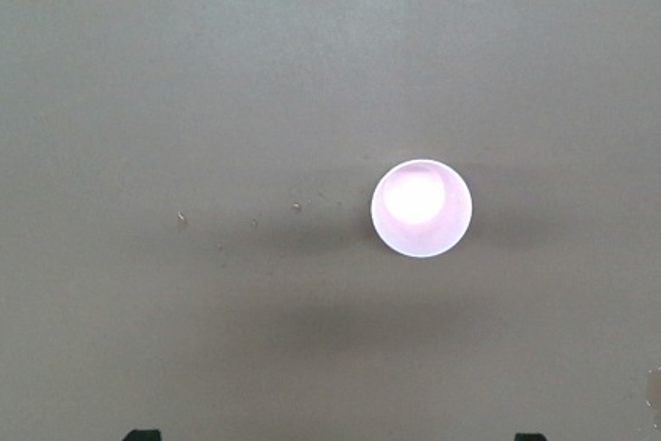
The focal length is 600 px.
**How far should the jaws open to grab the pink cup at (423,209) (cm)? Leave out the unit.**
8.6

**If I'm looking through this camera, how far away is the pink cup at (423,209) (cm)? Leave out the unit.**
52.1

